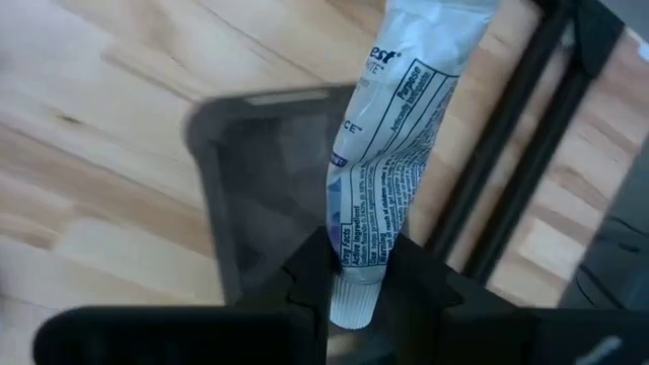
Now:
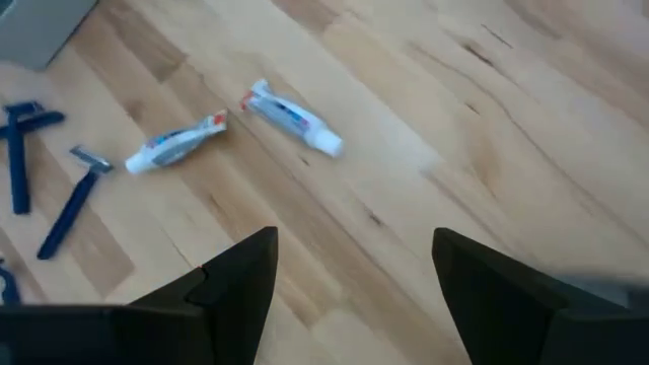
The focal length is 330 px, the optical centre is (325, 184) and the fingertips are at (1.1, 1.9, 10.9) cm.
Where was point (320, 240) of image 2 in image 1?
[21, 161]
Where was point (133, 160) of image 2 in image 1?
out of view
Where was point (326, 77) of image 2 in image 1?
out of view
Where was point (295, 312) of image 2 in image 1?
[28, 241]
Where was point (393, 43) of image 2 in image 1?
out of view
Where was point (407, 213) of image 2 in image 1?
[105, 105]
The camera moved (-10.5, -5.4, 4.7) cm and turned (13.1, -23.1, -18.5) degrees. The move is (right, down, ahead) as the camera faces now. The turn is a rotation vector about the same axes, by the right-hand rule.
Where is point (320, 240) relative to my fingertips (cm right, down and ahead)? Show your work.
Same point in image 1: (21, 161)
Lens distortion: small
Corrected for the turn = (21, 161) rotated by (-13.1, 23.1, 18.5) degrees = (215, 178)
Parallax in x = 215 - 320 = -105 px
Pixels from centre = 215 - 325 = -110 px
Depth = (focal length · move right - pixels from centre · move ahead) / parallax = (330 · (-10.5) - (-110) · 4.7) / (-105) = (-3465 - (-517)) / (-105) = -2948 / (-105) = 28.1 cm
Right of the camera = (x - centre x) · depth / focal length = (320 - 325) · 28.1 / 330 = -0.4 cm
Down from the camera = (y - centre y) · depth / focal length = (240 - 184) · 28.1 / 330 = 4.8 cm
Offset = (right, down, depth) - fingertips = (-0.4, 4.8, 28.1) - (1.1, 1.9, 10.9) = (-1.5, 2.9, 17.2) cm
Between the fingers? no
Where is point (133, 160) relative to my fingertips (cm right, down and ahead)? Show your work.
Same point in image 1: out of view, so can't triangulate
Depth ≈ 29.3 cm
Right of the camera ≈ -17.3 cm
Down from the camera ≈ -2.1 cm
Offset = (right, down, depth) - fingertips = (-17.3, -2.1, 29.3) - (1.1, 1.9, 10.9) = (-18.4, -4.0, 18.4) cm
Between the fingers? no
